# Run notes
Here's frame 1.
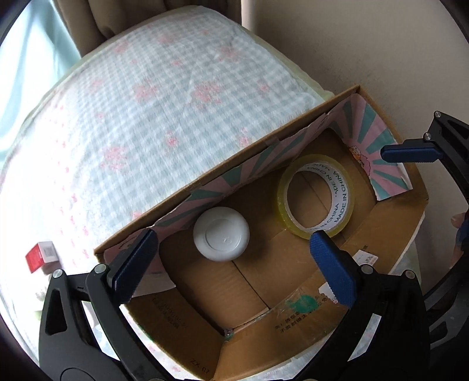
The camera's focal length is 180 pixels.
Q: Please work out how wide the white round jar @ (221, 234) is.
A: about 5 centimeters
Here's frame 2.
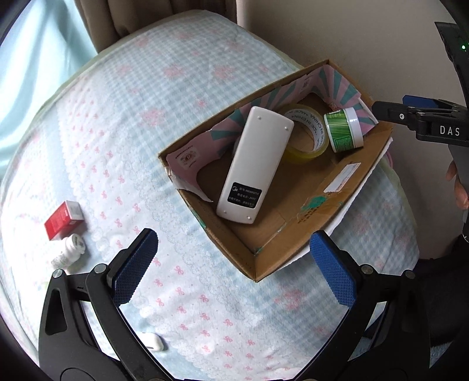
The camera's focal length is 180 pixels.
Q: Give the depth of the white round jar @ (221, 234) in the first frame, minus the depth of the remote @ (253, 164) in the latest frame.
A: -6 centimeters
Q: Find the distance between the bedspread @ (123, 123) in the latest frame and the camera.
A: about 30 centimeters
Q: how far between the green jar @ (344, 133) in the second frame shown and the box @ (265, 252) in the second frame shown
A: about 21 centimeters
